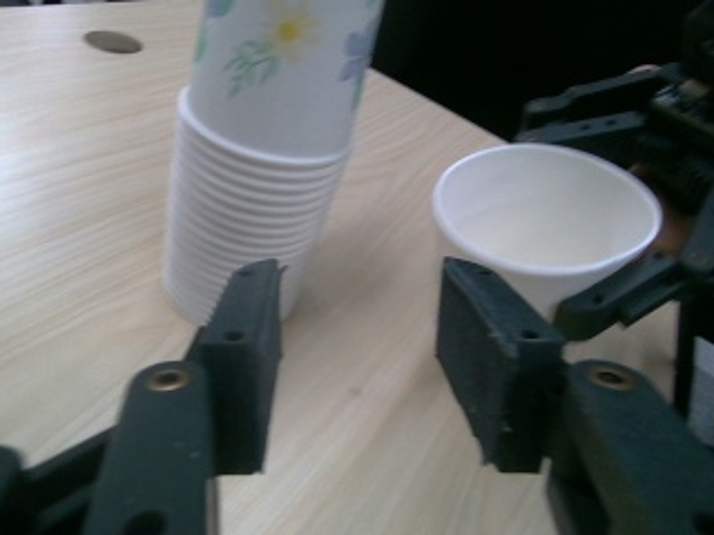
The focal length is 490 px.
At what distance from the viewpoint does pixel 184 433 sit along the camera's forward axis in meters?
0.061

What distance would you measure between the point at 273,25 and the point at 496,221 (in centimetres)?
11.9

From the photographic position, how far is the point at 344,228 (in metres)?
0.333

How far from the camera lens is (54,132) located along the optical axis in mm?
304

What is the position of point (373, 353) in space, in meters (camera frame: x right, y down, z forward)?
(0.008, 0.046, 0.260)

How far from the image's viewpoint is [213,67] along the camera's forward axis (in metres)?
0.163

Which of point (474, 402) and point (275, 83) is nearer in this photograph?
point (474, 402)

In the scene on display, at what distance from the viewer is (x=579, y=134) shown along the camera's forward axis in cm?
20.9

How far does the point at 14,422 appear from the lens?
174mm

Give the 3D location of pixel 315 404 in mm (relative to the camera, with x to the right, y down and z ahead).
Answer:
(-20, 64, 225)

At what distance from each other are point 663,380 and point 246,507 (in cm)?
28.2

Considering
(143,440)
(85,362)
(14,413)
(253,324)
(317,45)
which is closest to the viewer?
(143,440)

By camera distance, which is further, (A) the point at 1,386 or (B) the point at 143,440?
(A) the point at 1,386

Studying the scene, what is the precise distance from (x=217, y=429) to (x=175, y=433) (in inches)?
0.67

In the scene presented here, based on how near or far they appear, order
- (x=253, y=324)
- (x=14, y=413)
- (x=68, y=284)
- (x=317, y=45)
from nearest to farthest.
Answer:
(x=253, y=324) < (x=317, y=45) < (x=14, y=413) < (x=68, y=284)

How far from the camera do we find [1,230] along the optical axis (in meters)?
0.234

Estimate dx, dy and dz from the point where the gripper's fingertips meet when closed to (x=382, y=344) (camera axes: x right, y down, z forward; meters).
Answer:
(0.014, 0.034, 0.152)

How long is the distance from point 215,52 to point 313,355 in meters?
0.148

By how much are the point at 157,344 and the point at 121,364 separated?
0.019 m

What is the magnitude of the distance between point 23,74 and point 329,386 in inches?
12.90

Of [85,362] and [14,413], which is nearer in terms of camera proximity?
[14,413]

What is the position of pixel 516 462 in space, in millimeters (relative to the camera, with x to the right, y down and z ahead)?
(26, 32, 80)

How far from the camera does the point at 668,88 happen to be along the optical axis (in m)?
0.215

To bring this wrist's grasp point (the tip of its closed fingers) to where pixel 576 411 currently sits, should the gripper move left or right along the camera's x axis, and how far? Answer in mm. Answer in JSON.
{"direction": "right", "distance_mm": 30}

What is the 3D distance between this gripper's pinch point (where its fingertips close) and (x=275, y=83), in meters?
0.087

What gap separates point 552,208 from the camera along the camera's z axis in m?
0.208

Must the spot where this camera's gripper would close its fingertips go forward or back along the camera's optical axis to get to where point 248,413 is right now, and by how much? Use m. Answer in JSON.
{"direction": "back", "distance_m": 0.037}
